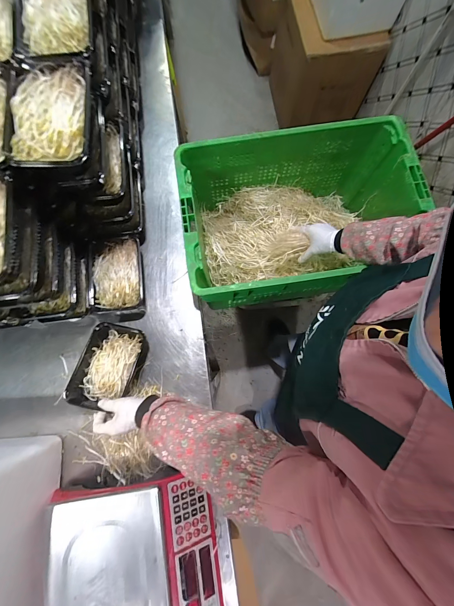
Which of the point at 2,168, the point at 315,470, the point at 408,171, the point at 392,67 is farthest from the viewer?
the point at 392,67

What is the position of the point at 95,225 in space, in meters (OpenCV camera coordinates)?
(-0.315, -0.185, 0.628)

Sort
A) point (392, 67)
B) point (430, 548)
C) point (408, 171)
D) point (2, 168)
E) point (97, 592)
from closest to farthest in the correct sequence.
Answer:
point (430, 548), point (2, 168), point (97, 592), point (408, 171), point (392, 67)

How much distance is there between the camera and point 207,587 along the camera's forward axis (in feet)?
1.685

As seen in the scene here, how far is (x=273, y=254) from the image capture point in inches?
29.48

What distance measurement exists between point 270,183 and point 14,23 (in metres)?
0.642

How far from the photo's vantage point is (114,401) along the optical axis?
514 mm

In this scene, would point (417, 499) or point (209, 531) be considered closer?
point (417, 499)

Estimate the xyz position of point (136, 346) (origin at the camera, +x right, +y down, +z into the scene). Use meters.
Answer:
(-0.208, 0.100, 0.603)

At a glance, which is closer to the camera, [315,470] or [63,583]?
[315,470]

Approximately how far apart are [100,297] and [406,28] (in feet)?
5.542

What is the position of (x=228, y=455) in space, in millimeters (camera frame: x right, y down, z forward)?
(1, 198, 341)

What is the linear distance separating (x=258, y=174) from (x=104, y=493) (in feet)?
2.890

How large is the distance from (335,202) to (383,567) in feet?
3.273

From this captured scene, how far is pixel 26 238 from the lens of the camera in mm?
454

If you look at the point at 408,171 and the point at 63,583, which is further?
the point at 408,171

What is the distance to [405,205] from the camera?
0.693 metres

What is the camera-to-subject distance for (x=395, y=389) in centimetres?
23.4

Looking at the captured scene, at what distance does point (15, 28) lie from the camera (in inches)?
17.48

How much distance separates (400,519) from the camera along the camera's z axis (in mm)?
166

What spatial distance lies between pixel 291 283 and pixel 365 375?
33.7 centimetres

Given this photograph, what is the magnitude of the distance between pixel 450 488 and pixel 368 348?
145mm

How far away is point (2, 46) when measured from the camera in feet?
1.466
